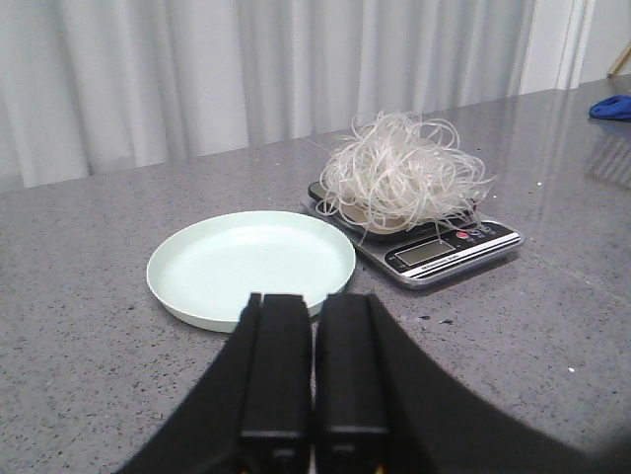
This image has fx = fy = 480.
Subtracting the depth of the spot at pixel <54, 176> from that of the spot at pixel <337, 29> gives 15.4 centimeters.
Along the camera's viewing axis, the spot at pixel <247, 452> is 7.2 centimeters out.
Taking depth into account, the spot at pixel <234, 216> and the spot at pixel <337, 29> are 45.4 centimeters apart.
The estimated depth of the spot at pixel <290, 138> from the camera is 84.3 centimeters.
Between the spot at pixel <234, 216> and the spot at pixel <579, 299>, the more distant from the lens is the spot at pixel <234, 216>.
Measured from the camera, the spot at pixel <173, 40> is 70.5 centimeters away.
